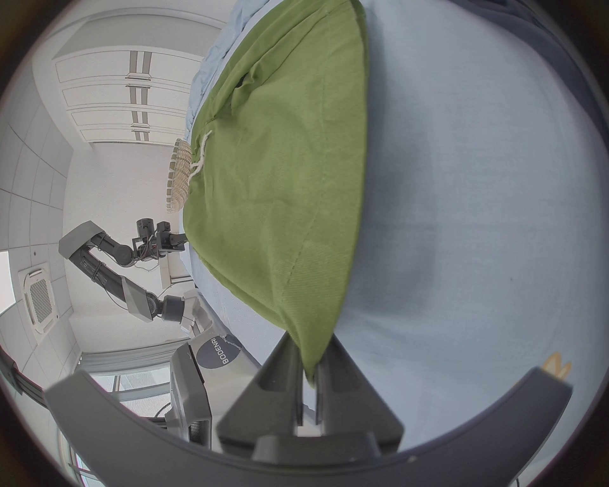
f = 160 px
Query: i need the depth for the surface at 407,278
a. 10.5 cm b. 3.5 cm c. 6.0 cm d. 18.2 cm
Result: c. 6.0 cm
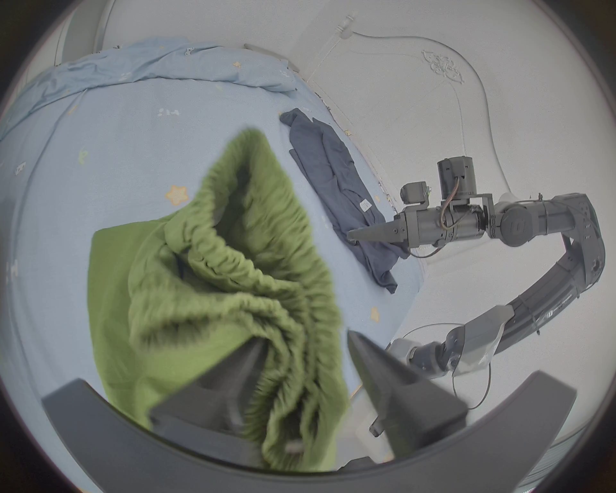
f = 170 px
Query: i need the depth for the surface at 370,318
a. 55.4 cm b. 34.0 cm
Result: b. 34.0 cm
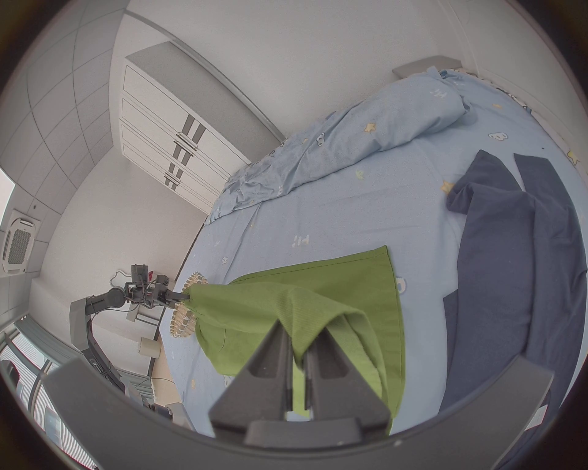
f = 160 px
Query: i need the depth for the surface at 251,169
a. 367.0 cm b. 190.0 cm c. 98.4 cm
Result: c. 98.4 cm
